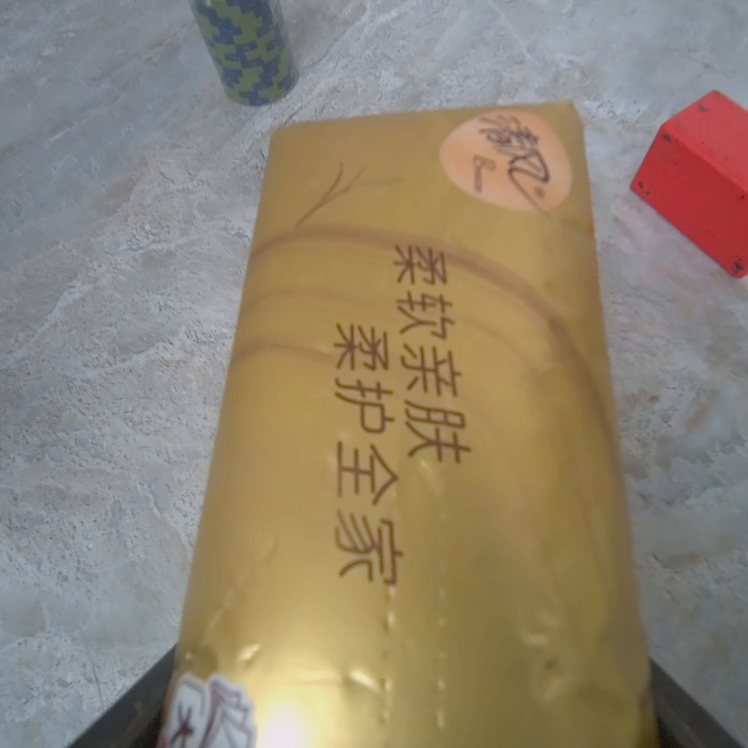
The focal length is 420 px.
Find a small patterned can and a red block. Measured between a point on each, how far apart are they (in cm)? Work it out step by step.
Small patterned can: at (248, 48), depth ~ 20.7 cm
Red block: at (737, 181), depth ~ 14.9 cm
Gap in the image plane ~ 21.5 cm
Depth gap = 20.7 - 14.9 = 5.8 cm
Total distance = sqrt(gap in the image plane**2 + depth gap**2) = sqrt(21.5**2 + 5.8**2) = 22.3 cm
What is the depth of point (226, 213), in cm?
20.4
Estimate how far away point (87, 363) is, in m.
0.178
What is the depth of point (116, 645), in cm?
13.7
